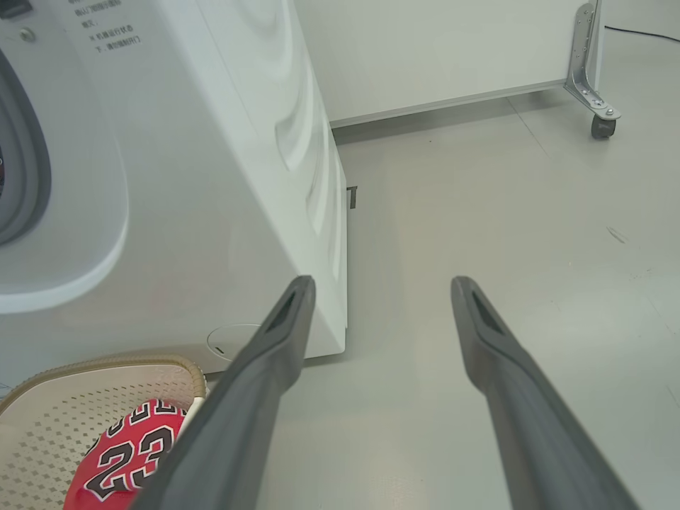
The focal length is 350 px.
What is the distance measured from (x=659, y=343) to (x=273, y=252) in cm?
49.8

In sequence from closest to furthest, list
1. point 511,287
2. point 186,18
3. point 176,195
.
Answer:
point 186,18 → point 176,195 → point 511,287

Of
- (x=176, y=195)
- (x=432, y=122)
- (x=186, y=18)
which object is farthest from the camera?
(x=432, y=122)

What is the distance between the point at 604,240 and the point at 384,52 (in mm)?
579

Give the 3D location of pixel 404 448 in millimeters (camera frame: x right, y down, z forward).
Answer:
(78, 234, 402)

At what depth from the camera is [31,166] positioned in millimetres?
297

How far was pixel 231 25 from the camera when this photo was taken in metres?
0.307

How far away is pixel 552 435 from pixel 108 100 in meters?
0.301

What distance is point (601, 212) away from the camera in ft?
1.928

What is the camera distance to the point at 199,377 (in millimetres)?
373

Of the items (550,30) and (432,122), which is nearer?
(550,30)

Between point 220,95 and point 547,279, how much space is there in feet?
1.658

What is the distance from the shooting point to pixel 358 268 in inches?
25.17

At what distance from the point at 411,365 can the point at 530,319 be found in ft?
0.613

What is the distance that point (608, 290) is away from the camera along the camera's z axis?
47.7 cm

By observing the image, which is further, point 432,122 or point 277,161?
point 432,122

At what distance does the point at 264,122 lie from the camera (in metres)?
0.350

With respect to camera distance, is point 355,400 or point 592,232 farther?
point 592,232

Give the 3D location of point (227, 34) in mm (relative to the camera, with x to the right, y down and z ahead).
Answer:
(-90, -177, 296)

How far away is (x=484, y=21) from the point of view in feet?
2.354

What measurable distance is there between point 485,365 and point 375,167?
0.821m

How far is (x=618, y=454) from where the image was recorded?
0.335 metres

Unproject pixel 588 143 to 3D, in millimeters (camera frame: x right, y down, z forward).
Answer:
(546, -248, 733)
